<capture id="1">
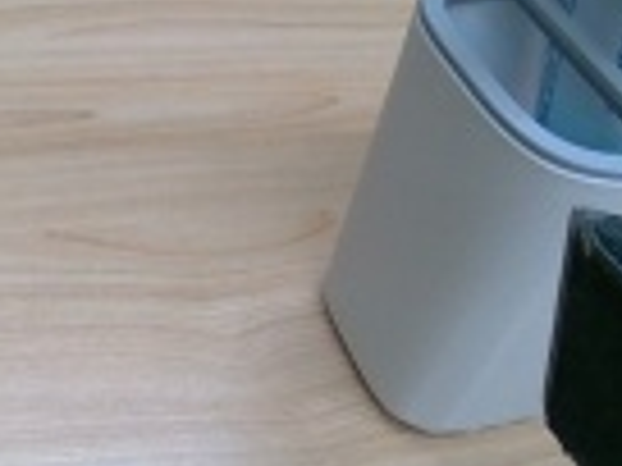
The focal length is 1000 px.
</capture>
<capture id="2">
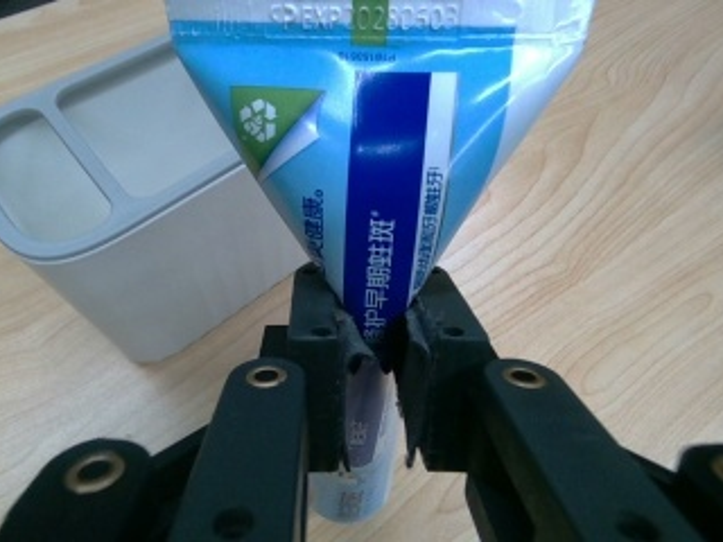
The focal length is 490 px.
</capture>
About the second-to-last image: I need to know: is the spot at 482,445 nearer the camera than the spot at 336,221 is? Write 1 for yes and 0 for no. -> 1
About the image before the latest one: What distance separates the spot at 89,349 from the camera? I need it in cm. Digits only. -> 28.9
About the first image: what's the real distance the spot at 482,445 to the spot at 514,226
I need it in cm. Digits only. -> 9.5
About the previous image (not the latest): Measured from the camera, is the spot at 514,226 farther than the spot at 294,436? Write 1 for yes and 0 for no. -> 0
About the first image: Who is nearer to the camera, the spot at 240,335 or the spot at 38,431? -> spot at 38,431
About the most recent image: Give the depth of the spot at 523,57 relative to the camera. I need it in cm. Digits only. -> 7.5
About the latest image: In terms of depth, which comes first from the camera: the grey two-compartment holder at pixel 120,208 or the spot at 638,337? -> grey two-compartment holder at pixel 120,208
